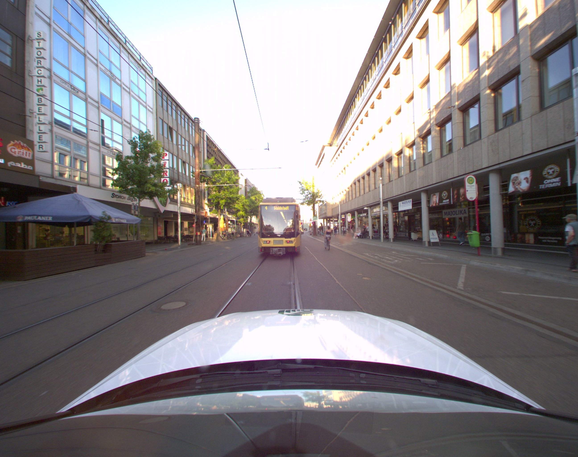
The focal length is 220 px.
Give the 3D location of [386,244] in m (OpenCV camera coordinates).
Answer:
(7.01, 1.29, 16.28)

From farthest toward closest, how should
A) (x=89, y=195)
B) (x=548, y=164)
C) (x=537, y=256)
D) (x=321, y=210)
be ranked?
(x=321, y=210) > (x=89, y=195) > (x=537, y=256) > (x=548, y=164)

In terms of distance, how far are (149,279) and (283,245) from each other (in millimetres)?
5632

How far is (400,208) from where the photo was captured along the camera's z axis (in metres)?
18.3

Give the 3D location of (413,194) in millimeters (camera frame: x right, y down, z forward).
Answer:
(9267, -2524, 16669)

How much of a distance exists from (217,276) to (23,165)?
10072 mm

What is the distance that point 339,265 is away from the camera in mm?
9026

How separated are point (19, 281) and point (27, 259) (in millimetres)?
688

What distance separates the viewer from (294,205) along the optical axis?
456 inches

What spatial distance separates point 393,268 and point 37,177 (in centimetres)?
1596

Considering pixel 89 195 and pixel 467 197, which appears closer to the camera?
pixel 467 197

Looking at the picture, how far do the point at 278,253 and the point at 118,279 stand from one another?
6.06 meters

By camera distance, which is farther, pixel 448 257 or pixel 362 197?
pixel 362 197

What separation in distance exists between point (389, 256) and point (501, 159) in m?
6.16

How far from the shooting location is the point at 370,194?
23.6m

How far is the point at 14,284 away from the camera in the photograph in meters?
6.61

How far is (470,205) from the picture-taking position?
14924mm

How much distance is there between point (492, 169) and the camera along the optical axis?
977cm

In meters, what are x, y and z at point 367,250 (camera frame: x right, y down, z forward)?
(4.87, 1.54, 14.20)

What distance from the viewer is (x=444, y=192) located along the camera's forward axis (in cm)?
1304

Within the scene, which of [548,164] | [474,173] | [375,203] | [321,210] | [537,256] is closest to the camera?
[548,164]

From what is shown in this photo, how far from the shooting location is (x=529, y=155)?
26.6ft

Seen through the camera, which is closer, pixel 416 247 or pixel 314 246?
pixel 416 247
